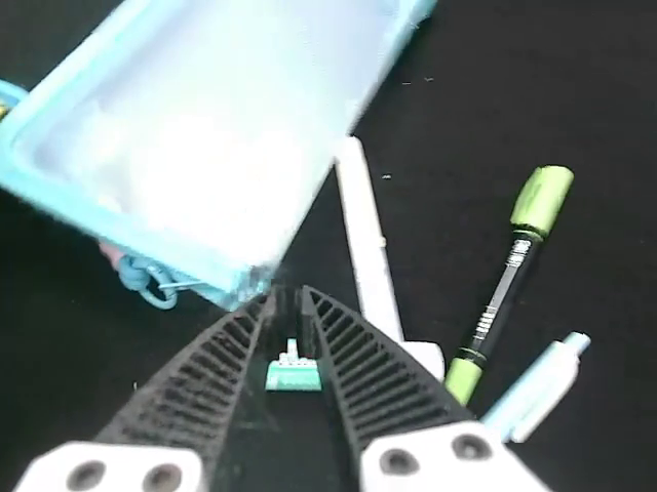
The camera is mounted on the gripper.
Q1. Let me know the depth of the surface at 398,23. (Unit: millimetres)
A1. roughly 247 mm

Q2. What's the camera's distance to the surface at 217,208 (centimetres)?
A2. roughly 20.1 cm

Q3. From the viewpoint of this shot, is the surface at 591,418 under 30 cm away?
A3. yes

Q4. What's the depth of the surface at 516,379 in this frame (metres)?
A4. roughly 0.192 m

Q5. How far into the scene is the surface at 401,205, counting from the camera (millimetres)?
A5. roughly 214 mm

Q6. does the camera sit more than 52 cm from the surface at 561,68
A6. no

